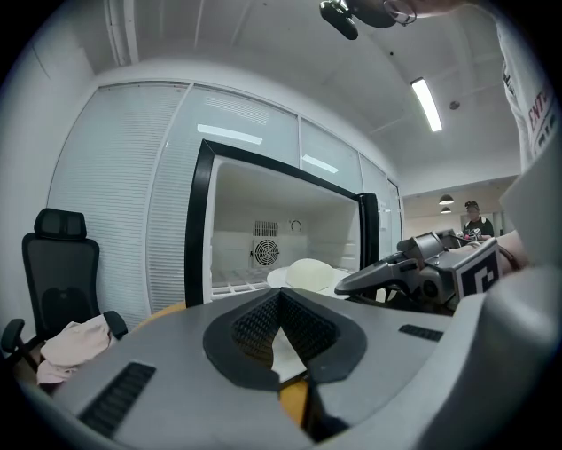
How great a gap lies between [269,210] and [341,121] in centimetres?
214.3

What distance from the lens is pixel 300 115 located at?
1203mm

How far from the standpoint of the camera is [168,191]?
64.6cm

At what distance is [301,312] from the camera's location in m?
0.079

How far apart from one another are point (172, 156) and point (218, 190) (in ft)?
2.583

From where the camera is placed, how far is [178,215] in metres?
0.669

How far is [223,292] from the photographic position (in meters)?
0.193

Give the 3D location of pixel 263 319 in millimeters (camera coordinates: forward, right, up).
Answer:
(80, -12, -65)

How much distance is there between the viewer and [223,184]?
8.68 inches

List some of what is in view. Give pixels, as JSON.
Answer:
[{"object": "plate", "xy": [339, 280]}]

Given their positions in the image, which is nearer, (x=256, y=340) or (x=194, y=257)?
(x=256, y=340)

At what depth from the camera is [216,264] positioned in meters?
0.327

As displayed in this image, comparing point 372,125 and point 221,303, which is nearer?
point 221,303

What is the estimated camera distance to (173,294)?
0.612 m

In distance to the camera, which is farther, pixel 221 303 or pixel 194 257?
pixel 194 257

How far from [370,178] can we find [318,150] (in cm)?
115.3

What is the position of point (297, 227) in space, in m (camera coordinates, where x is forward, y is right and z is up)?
(0.481, 0.059, -0.010)

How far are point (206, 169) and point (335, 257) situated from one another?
0.394m
